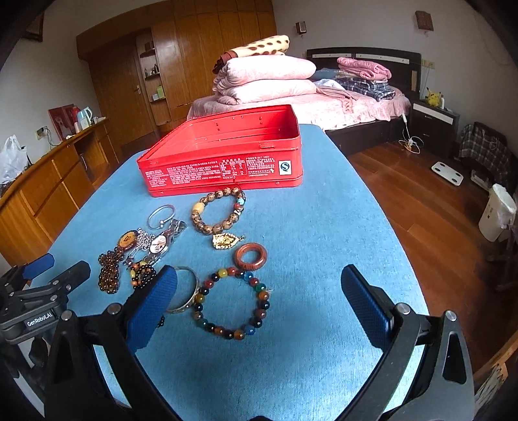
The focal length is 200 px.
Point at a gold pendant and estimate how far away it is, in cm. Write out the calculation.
Location: (225, 240)
Edge pixels: (212, 241), (241, 241)
Size in pixels = 241 − 212 = 29 px
True size ≈ 2.9 cm
Depth = focal length × true size / size in pixels = 200 × 2.9 / 29 = 20.0 cm
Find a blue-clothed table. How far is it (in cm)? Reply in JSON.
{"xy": [324, 227], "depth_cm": 19.5}
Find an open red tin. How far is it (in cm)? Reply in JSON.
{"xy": [223, 168], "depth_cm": 24.9}
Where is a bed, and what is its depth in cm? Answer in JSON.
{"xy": [324, 104], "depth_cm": 104.9}
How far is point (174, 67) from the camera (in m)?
2.36
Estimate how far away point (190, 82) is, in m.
2.64
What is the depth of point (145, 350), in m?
0.11
